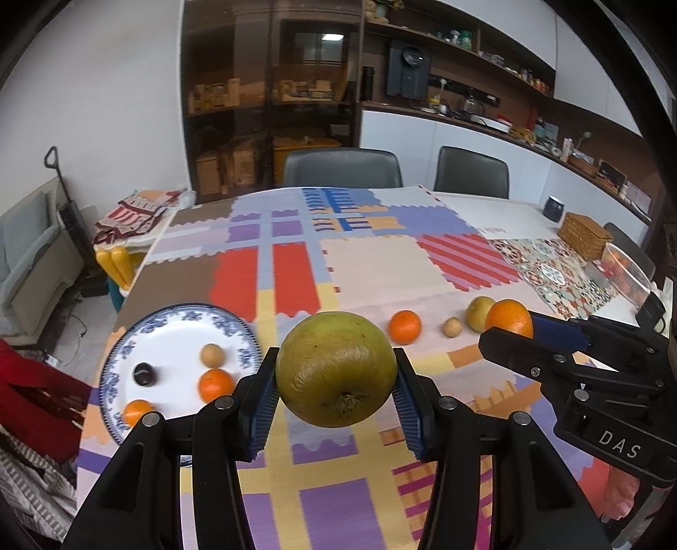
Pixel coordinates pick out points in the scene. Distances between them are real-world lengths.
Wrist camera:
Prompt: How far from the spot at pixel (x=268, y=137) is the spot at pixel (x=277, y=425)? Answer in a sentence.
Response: It's about 1.228 m.

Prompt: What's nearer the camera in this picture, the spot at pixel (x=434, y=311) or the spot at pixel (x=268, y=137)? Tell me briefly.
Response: The spot at pixel (x=434, y=311), by the look of it.

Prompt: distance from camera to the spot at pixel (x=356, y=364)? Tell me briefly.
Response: About 0.088 m from the camera.

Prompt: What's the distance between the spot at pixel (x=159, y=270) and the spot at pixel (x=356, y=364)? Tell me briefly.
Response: Around 0.446 m, point to point.

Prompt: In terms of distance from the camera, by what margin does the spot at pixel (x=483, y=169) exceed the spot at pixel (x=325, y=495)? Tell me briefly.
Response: 0.693 m, approximately.

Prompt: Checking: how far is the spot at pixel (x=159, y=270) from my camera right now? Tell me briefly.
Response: Maybe 0.390 m.

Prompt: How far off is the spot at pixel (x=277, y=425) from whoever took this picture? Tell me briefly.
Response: Close to 0.222 m.

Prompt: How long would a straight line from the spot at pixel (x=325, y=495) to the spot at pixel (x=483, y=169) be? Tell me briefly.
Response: About 1.146 m.

